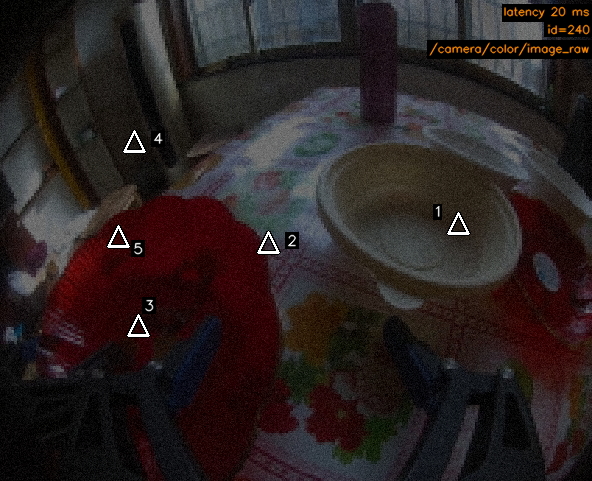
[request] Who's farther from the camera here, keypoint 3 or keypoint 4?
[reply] keypoint 4
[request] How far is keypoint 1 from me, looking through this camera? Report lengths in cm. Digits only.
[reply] 15.8
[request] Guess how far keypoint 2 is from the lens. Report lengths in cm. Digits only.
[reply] 17.5
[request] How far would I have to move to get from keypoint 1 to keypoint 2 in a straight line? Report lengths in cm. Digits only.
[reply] 16.0
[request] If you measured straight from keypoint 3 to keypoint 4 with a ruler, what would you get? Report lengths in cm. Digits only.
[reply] 205.6
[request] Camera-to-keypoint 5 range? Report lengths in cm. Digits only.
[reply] 14.5
